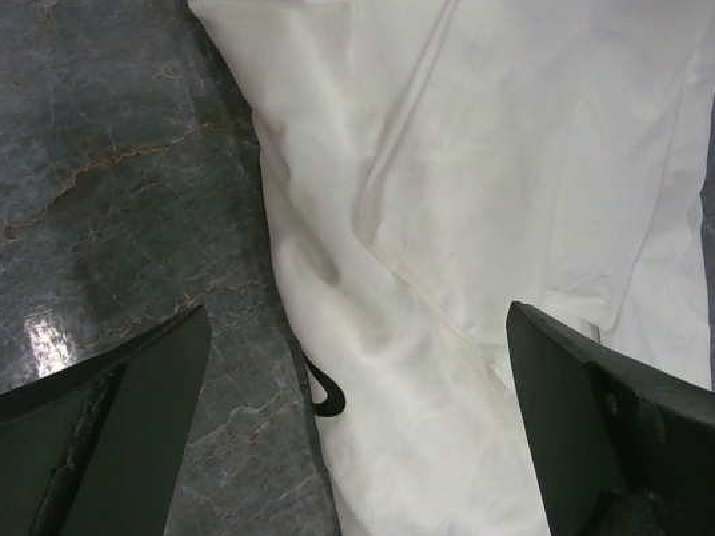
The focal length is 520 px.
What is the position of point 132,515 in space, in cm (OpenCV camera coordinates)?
(-4.3, 4.8, 10.2)

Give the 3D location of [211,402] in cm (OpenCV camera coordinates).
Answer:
(-6.0, 5.5, 21.7)

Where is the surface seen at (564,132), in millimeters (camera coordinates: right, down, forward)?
(104, -68, 259)

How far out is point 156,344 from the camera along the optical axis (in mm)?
113

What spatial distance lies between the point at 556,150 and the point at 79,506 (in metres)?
0.244

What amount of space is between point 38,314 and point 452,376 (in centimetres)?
17.7

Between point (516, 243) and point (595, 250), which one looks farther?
point (595, 250)

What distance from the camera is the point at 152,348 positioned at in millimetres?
111

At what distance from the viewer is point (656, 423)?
0.245 ft

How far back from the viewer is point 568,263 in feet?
0.889

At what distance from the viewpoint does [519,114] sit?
24.8 cm

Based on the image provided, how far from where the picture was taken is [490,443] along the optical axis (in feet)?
0.864

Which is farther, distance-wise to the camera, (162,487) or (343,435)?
(343,435)

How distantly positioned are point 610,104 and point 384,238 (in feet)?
0.515

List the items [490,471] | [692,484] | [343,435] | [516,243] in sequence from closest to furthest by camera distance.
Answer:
[692,484] < [343,435] < [516,243] < [490,471]

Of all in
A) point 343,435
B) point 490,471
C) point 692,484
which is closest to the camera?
point 692,484

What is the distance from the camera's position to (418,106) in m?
0.223

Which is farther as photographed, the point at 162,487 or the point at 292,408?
the point at 292,408

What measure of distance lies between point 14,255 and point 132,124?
0.208ft

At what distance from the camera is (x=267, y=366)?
22.5 cm

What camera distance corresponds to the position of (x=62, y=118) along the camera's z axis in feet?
0.619

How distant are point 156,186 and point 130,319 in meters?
0.053

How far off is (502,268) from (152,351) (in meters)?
0.175
